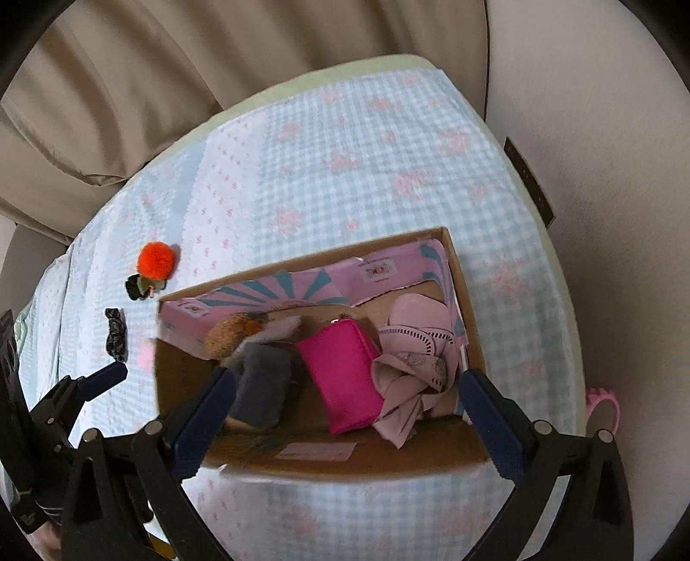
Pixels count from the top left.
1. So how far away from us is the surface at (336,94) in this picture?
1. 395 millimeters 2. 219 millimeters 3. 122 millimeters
1
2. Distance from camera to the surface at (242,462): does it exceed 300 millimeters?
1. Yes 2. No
2
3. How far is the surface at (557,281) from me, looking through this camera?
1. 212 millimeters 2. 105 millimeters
1
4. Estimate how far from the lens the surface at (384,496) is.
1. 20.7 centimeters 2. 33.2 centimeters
1
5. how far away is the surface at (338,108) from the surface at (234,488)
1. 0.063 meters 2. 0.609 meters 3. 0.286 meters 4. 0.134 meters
2
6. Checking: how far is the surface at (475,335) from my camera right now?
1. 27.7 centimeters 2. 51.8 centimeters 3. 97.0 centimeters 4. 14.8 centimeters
4
